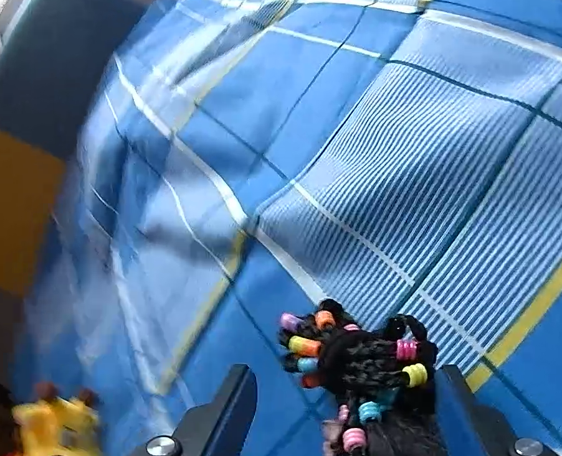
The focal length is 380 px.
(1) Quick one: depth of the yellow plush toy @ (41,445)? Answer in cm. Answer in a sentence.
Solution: From where the picture was taken, the yellow plush toy @ (41,445) is about 29.3 cm away.
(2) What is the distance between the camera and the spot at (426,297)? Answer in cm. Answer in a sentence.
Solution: Looking through the camera, the spot at (426,297) is about 15.0 cm away.
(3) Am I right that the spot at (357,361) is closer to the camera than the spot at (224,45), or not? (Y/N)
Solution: Y
